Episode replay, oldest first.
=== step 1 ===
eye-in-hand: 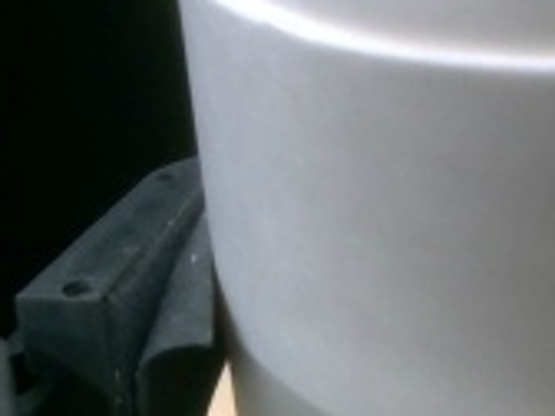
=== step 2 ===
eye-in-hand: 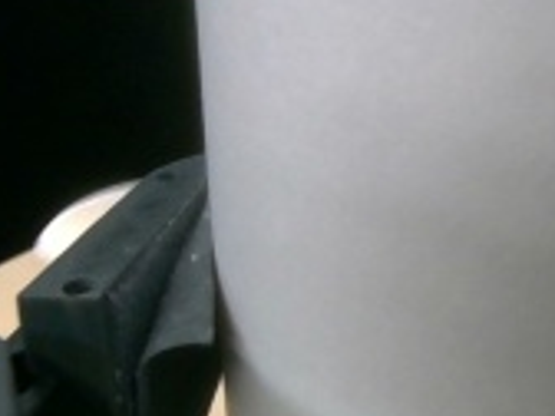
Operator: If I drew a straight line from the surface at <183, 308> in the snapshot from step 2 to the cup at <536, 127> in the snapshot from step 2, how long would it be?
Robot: I get 1.7 in.
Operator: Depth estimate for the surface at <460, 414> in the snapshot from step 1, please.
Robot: Roughly 2.3 in.
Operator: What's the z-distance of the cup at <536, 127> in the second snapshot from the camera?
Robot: About 2.0 in.
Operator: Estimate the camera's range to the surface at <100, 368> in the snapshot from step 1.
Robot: The camera is 2.8 in from the surface at <100, 368> in the snapshot from step 1.
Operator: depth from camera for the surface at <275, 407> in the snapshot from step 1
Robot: 2.8 in from the camera.
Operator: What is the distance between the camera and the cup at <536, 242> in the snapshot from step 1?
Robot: 1.9 in from the camera.
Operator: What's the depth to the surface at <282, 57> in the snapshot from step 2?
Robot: 2.3 in or so.
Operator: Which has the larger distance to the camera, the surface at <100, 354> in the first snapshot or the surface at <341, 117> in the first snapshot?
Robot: I think the surface at <100, 354> in the first snapshot.
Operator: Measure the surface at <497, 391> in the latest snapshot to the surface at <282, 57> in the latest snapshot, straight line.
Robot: About 1.3 in apart.
